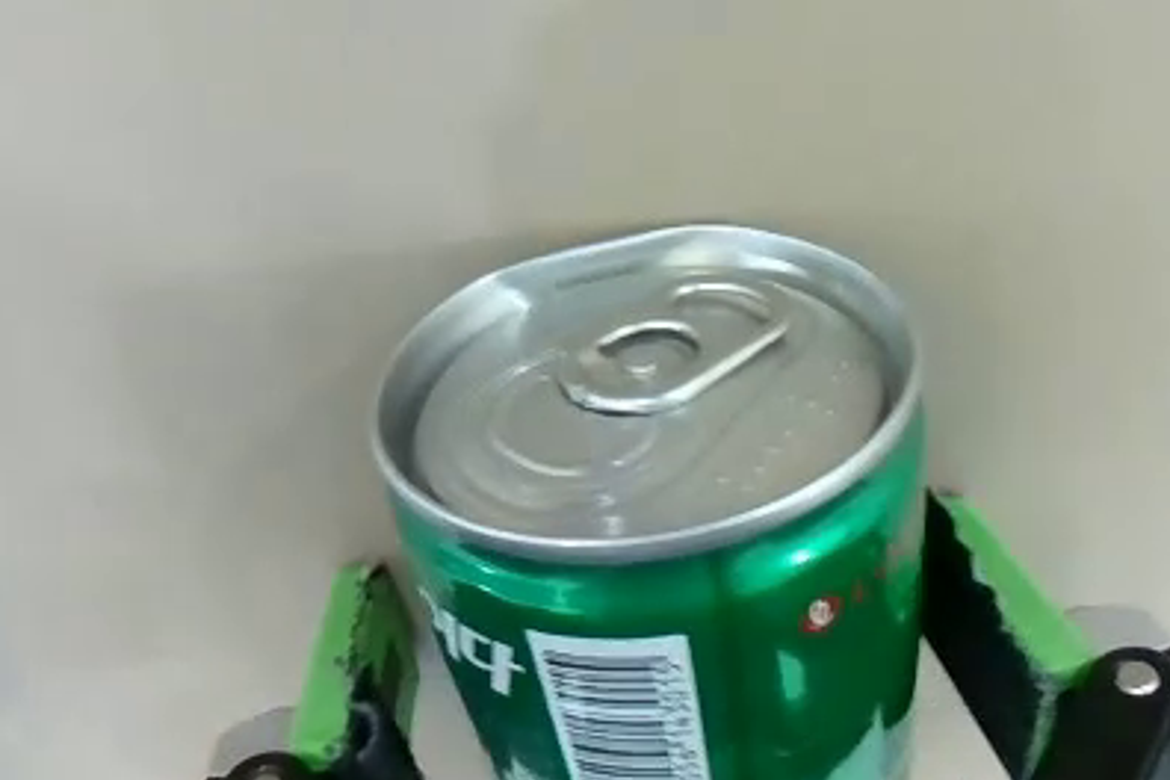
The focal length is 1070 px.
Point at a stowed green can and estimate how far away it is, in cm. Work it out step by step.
Location: (654, 435)
Edge pixels: (425, 597), (916, 554)
Apparent size = sqrt((916 - 425)^2 + (597 - 554)^2) = 493 px
True size: about 5.2 cm
Depth = focal length * true size / apparent size = 1070 * 5.2 / 493 = 11.3 cm
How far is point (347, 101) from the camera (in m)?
0.112
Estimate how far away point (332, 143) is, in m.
0.114
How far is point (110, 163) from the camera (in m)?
0.116
